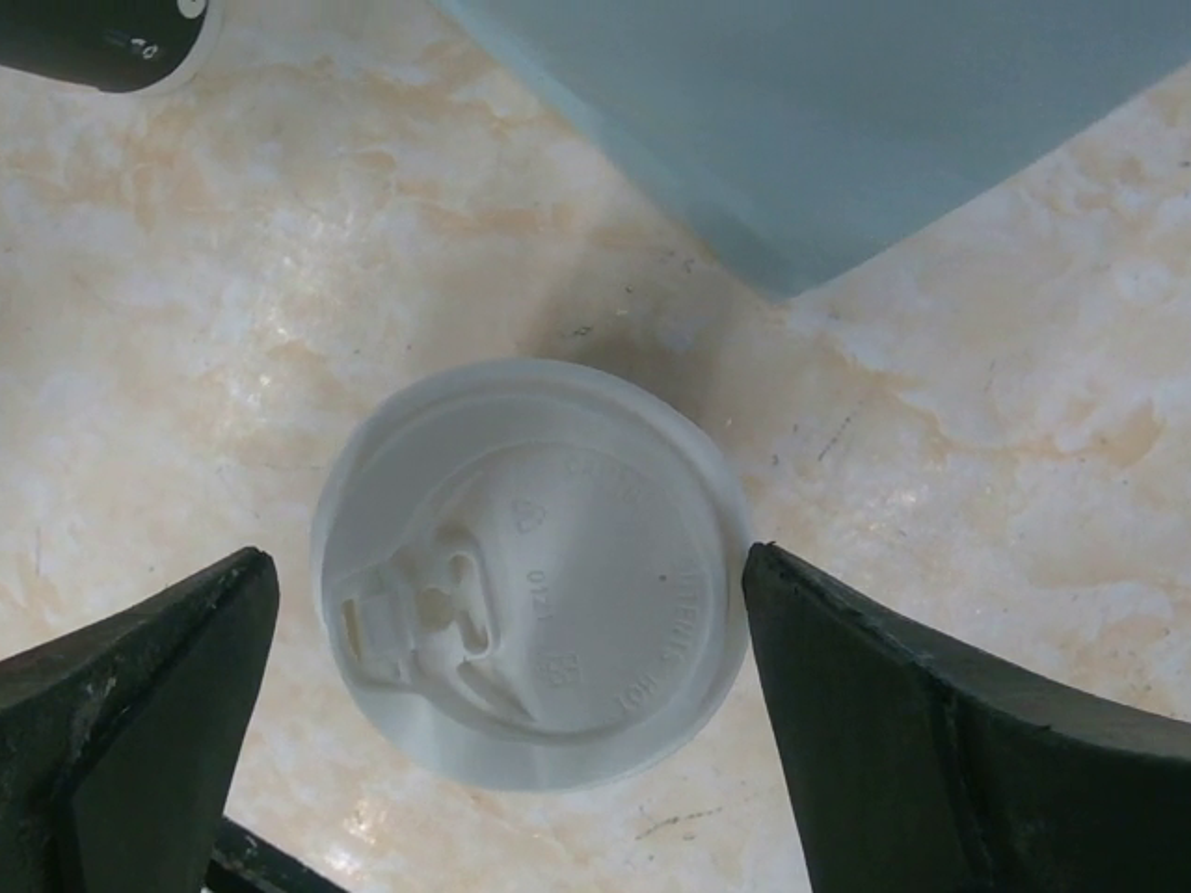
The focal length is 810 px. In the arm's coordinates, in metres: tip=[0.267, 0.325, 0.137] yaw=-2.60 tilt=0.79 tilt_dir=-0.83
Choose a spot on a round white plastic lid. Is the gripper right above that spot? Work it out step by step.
Round white plastic lid: pixel (533, 521)
Spot straight below the gripper: (513, 558)
Offset right in the image: about 0.003 m
Offset up in the image: about 0.007 m
Image right, in the arm's axes = (cos(yaw), sin(yaw)) = (cos(-2.60), sin(-2.60)) = (-0.857, -0.516)
Image up, in the arm's axes = (-sin(yaw), cos(yaw)) = (0.516, -0.857)
Move = offset right * image right + offset up * image up = 0.003 * (-0.857, -0.516) + 0.007 * (0.516, -0.857) = (0.001, -0.008) m
Goal = tip + move = (0.267, 0.325) + (0.001, -0.008) = (0.268, 0.317) m
Distance to move = sqrt(0.001^2 + (-0.008)^2) = 0.008 m
Lined up (within 0.02 m)? 0.008 < 0.02, so yes
